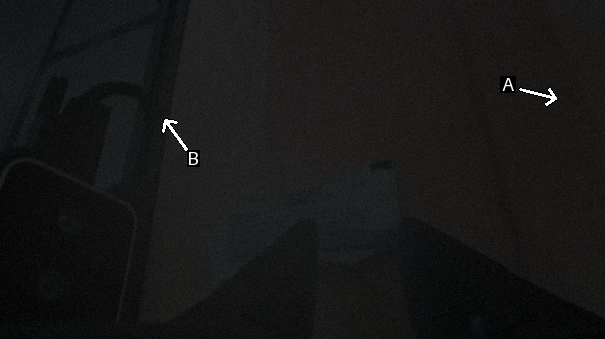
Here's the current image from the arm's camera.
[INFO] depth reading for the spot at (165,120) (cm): 14.4
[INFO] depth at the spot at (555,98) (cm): 9.9
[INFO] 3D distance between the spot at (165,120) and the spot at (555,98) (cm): 11.4
